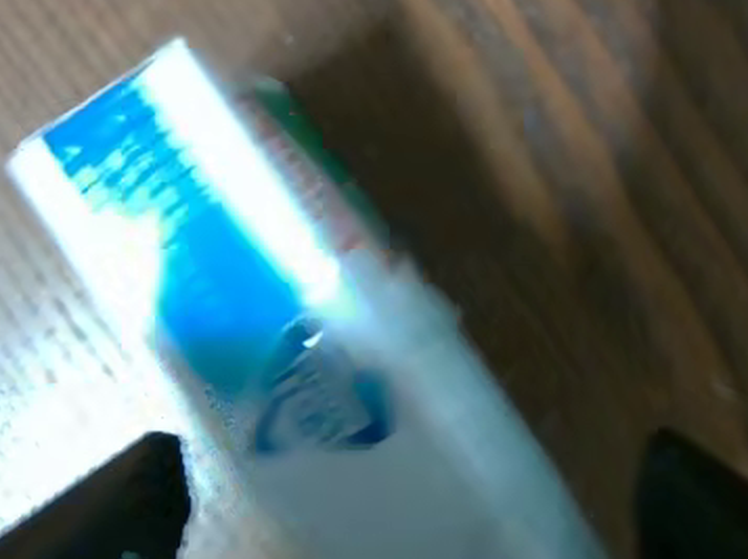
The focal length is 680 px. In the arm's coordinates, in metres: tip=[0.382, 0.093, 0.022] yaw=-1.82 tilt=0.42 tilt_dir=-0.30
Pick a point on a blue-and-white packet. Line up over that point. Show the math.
Blue-and-white packet: at (246, 308)
Spot straight below the gripper: (389, 466)
Error right in the picture ~ -0.016 m
Error up in the picture ~ 0.026 m
Picture right, in the arm's axes = (cos(yaw), sin(yaw)) = (cos(-1.82), sin(-1.82)) = (-0.247, -0.969)
Picture up, in the arm's axes = (-sin(yaw), cos(yaw)) = (0.969, -0.247)
Move = error right * picture right + error up * picture up = -0.016 * (-0.247, -0.969) + 0.026 * (0.969, -0.247) = (0.029, 0.009) m
Target = tip + move = (0.382, 0.093) + (0.029, 0.009) = (0.411, 0.102) m
Distance to move = sqrt(0.029**2 + 0.009**2) = 0.030 m
Already lined up (within 0.02 m)? 0.030 >= 0.02, so no
